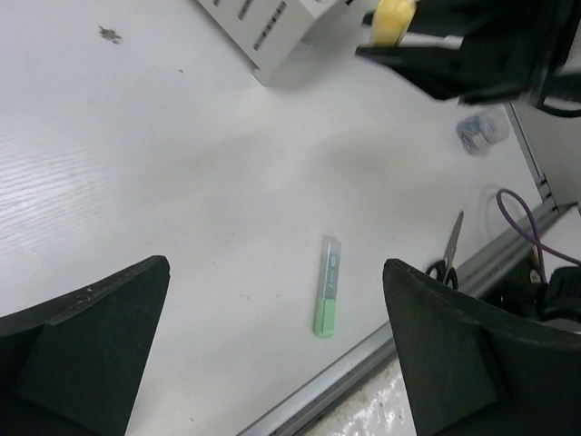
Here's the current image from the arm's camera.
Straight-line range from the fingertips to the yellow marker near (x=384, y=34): 0.187 m.
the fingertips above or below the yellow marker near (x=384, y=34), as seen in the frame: Below.
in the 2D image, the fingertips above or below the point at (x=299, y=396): Above.
